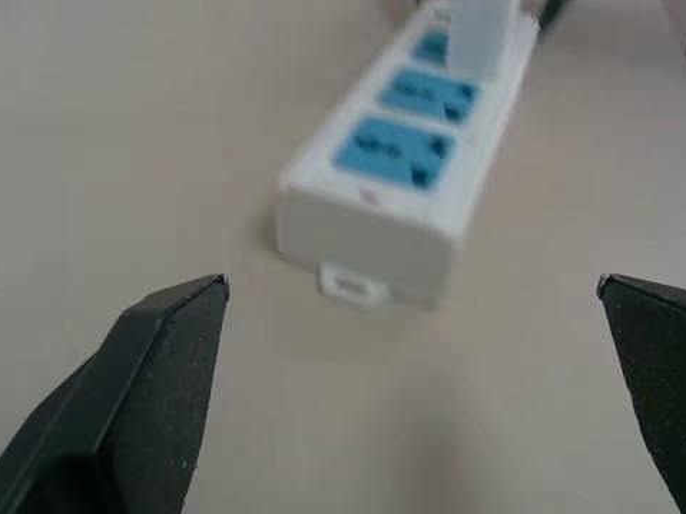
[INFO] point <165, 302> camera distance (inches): 3.2
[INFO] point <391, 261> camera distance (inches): 7.1
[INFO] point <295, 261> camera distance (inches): 7.8
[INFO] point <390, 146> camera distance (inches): 7.6
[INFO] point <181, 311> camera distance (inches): 3.2
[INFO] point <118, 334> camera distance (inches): 2.9
